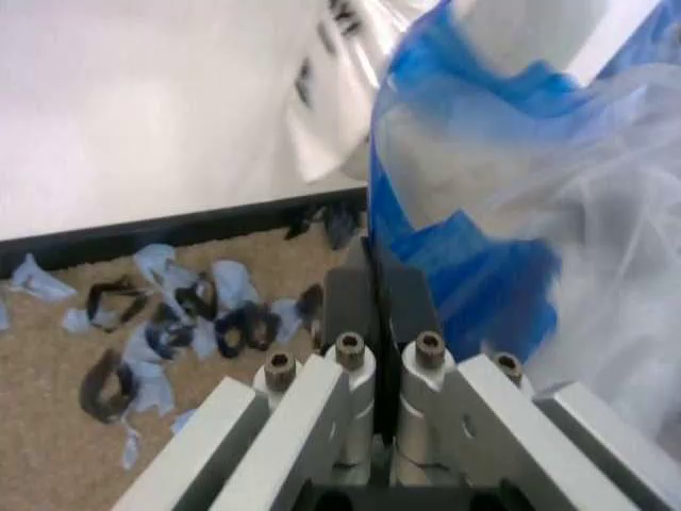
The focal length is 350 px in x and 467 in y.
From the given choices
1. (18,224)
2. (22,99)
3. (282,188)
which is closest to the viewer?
(22,99)

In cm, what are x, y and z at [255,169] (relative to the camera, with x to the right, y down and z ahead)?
(-11.0, -8.5, 45.7)

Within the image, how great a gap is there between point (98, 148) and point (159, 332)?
0.17 meters

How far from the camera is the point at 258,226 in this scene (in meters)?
0.52

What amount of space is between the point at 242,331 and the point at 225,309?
0.03m

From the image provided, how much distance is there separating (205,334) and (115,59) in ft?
0.85

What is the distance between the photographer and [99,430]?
1.251 ft

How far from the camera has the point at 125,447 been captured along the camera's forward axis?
38.4cm

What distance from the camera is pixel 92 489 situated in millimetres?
365

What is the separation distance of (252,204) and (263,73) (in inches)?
6.64

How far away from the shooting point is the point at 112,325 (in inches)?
16.34

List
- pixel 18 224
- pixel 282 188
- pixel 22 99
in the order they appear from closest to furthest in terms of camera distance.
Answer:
pixel 22 99 < pixel 18 224 < pixel 282 188

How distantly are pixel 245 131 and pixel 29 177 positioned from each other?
0.707 feet

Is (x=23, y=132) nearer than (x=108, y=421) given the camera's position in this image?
Yes

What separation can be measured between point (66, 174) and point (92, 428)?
0.21 meters

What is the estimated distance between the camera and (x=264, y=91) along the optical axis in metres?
0.38

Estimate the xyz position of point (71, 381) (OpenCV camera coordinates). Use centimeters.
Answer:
(-30.3, 10.7, 38.7)

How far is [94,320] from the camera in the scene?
0.41 metres

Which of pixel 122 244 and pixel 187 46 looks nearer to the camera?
pixel 187 46

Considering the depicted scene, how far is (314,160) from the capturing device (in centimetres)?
36.4

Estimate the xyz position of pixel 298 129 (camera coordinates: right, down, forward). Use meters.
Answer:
(-0.045, -0.106, 0.385)

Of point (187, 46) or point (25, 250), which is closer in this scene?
point (187, 46)

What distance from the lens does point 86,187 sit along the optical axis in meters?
0.38
